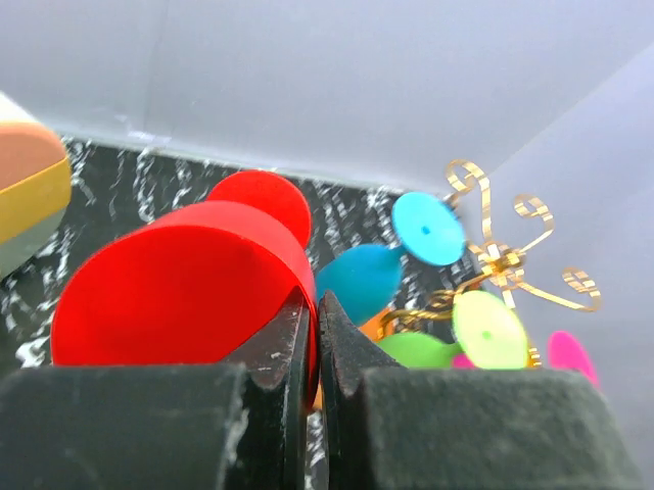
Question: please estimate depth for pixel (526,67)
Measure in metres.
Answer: ~0.731 m

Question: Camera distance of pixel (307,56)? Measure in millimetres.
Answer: ~631 mm

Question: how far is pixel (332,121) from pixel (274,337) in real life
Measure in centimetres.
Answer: ~70.9 cm

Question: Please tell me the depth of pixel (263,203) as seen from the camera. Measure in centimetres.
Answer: ~26.2 cm

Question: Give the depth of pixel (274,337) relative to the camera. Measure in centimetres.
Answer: ~9.6 cm

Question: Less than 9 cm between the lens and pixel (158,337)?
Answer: nope

